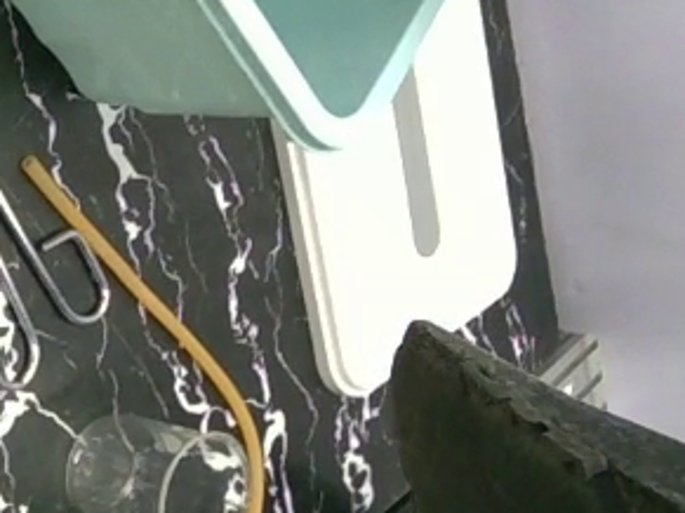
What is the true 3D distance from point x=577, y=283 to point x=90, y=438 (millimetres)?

About 508 mm.

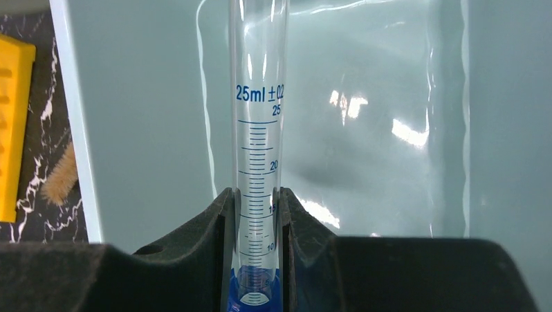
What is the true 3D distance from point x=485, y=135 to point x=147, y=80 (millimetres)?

About 226 mm.

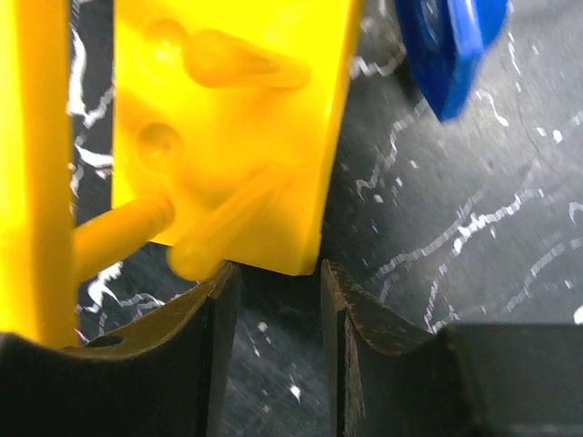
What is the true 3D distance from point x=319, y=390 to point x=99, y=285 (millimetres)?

About 107 mm.

